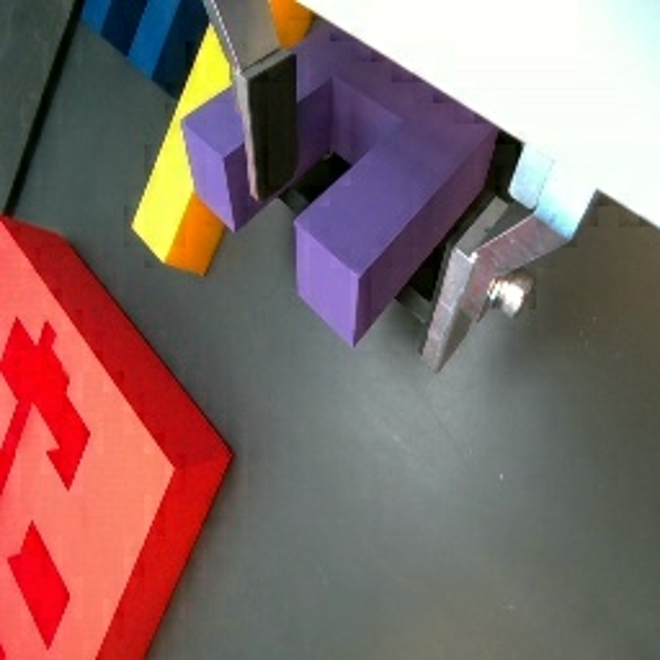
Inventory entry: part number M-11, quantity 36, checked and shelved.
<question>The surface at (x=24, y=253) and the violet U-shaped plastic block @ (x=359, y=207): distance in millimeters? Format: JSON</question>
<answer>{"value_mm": 266}</answer>
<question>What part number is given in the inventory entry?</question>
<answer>Part number M-11</answer>
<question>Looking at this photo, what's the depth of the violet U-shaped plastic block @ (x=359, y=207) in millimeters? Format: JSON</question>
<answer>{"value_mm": 147}</answer>
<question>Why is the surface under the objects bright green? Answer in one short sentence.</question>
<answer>The surface isn't bright green; it is dark grey.</answer>
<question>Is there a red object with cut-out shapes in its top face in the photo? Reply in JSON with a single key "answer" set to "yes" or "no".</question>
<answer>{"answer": "yes"}</answer>
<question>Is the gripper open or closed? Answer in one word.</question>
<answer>Open</answer>
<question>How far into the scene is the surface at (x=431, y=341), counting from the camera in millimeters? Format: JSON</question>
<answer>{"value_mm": 131}</answer>
